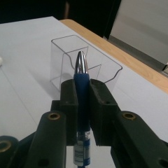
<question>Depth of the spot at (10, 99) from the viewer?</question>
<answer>285 mm</answer>
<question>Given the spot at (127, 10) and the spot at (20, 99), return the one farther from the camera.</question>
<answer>the spot at (127, 10)</answer>
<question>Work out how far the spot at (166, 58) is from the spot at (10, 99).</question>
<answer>1688 mm</answer>
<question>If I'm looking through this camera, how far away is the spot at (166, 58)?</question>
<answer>1633 mm</answer>
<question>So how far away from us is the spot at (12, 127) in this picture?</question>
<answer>244 mm</answer>
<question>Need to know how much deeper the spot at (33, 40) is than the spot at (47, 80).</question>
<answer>121 mm</answer>
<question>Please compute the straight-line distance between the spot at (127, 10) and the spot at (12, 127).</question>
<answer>1814 mm</answer>
